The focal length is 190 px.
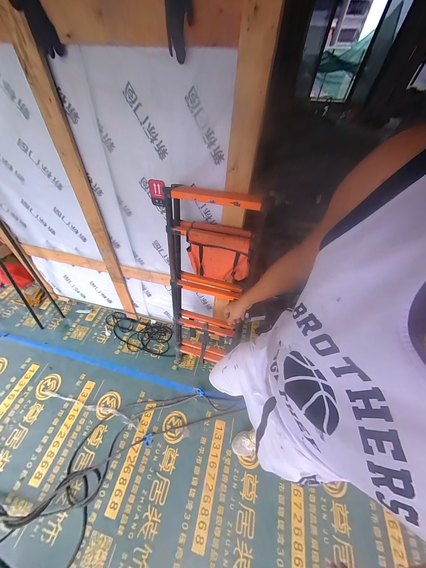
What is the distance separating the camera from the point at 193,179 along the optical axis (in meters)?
0.77

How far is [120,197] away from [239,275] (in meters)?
0.70

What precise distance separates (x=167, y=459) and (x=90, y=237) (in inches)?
55.54

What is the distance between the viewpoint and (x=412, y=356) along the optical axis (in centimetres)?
15.4

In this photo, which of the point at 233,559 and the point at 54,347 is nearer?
the point at 233,559

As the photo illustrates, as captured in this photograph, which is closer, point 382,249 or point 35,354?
point 382,249

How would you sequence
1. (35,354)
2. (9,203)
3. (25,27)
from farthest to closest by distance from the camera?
(35,354) → (9,203) → (25,27)

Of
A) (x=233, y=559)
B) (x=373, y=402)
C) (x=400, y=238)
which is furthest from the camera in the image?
(x=233, y=559)

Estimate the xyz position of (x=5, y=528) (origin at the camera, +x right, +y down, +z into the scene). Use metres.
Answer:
(-1.000, 1.176, 0.895)

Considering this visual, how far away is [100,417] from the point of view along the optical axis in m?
1.21

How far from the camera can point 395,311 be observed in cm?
16.7

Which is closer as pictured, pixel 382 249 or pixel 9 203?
pixel 382 249

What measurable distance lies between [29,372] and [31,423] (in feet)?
1.11

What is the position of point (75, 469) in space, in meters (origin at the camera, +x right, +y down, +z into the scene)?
(-0.786, 1.060, 1.064)

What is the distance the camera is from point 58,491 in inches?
38.58

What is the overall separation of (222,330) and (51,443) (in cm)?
124.6

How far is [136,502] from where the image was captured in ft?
3.28

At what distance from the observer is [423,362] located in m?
0.15

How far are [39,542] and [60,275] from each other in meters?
1.44

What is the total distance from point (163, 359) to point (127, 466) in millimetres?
610

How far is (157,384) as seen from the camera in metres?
1.32

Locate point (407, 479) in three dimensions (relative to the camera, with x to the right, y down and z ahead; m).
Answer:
(0.175, 0.176, 0.167)

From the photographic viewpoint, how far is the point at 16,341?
144.3 cm
